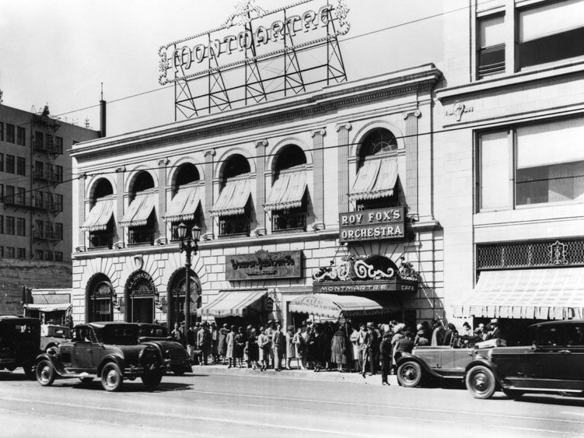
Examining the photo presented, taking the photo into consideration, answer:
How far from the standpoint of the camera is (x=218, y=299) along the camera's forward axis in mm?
34772

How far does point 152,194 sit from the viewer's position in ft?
127

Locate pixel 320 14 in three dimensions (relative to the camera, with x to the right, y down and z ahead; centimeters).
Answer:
(132, -938, 3335)

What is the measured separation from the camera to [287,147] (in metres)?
33.8

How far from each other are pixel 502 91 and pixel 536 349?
41.4ft

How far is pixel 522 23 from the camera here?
27.0m

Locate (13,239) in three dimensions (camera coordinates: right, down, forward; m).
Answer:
(-26.14, 1.90, 68.18)

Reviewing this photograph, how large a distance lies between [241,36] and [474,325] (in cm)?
1842

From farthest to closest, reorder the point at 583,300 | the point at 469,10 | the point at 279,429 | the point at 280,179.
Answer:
the point at 280,179 > the point at 469,10 > the point at 583,300 > the point at 279,429

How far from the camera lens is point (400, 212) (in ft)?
95.5

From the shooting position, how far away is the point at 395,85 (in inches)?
1164

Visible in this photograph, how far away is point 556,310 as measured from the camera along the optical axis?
77.8 feet

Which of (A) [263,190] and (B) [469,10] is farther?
(A) [263,190]

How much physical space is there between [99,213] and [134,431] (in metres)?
29.8

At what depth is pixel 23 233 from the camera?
69494 millimetres

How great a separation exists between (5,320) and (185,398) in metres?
9.64

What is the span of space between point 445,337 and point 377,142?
10.9 meters

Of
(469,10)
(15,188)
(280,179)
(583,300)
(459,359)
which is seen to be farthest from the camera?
(15,188)

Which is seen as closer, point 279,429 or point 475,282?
point 279,429

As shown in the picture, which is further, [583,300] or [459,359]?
[583,300]

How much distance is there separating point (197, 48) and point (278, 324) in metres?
15.9

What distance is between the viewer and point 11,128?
68242 millimetres

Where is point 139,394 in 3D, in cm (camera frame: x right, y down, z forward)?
(-385, 443, 1833)
